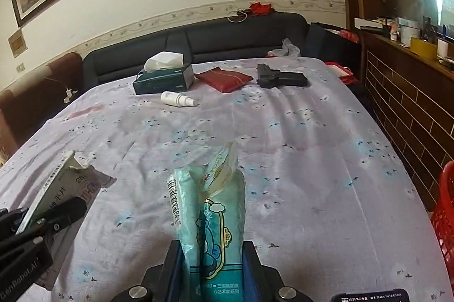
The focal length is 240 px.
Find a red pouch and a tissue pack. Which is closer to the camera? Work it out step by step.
Red pouch: at (225, 81), depth ≈ 51.3 cm
Tissue pack: at (208, 197), depth ≈ 12.0 cm
Comparison: 12.0 < 51.3
Closer: tissue pack
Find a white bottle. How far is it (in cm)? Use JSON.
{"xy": [169, 98], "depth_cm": 48.0}
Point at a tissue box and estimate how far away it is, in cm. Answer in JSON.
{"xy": [167, 79], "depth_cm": 53.1}
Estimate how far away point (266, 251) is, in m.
0.206
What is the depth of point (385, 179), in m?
0.231
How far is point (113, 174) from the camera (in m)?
0.340
